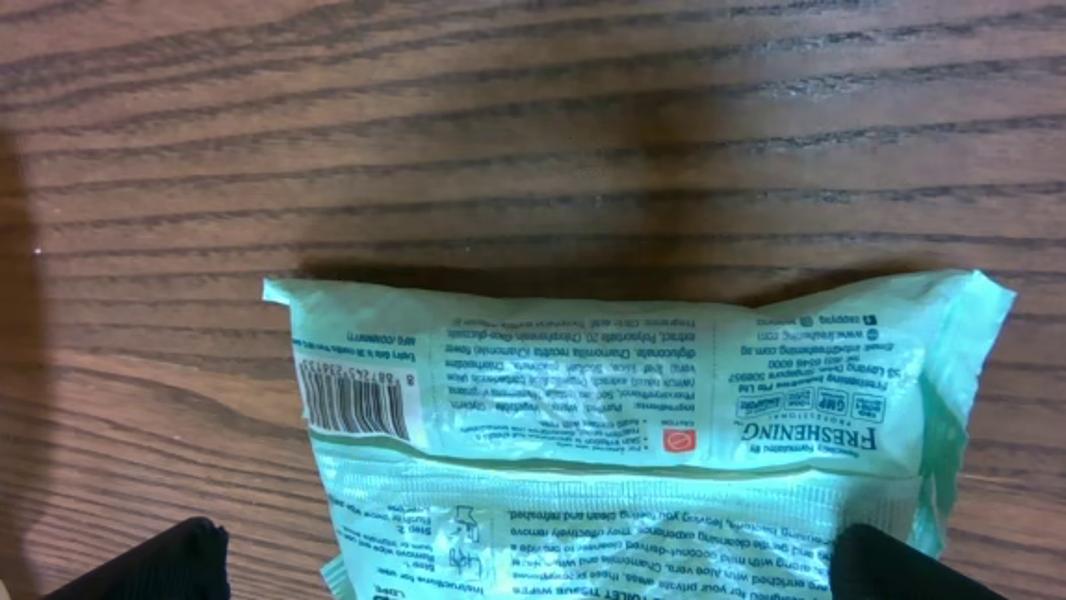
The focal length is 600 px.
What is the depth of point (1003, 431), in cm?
11.2
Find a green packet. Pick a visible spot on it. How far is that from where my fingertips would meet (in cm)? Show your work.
Where the fingertips would meet: pixel (543, 553), depth ≈ 9.5 cm
Green packet: pixel (606, 463), depth ≈ 10.4 cm
Ahead = object depth - fingertip depth = 10.4 - 9.5 = 0.9 cm
Right of the fingertips ≈ 1.1 cm
Down from the fingertips ≈ -1.2 cm
Straight-line distance = √(ahead² + right² + down²) = √(0.9² + 1.1² + (-1.2)²) = 1.9 cm
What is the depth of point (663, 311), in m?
0.099
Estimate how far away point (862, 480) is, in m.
0.095
